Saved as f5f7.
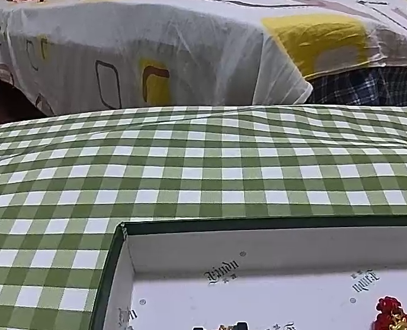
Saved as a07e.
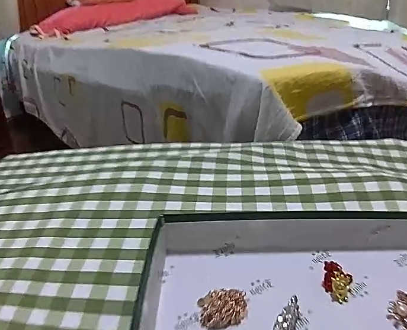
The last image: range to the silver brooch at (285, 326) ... 20.6 centimeters
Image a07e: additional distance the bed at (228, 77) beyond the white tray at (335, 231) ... 31.0 centimeters
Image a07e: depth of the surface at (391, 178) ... 36.2 centimeters
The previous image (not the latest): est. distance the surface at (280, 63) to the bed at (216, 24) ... 11.0 centimeters
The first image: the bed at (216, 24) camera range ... 46.6 centimeters
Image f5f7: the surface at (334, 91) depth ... 52.3 centimeters
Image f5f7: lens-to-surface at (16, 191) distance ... 26.0 centimeters
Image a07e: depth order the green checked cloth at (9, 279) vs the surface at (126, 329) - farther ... The green checked cloth at (9, 279)
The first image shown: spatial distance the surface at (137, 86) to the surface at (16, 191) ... 42.7 centimeters
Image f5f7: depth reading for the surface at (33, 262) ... 19.8 centimeters
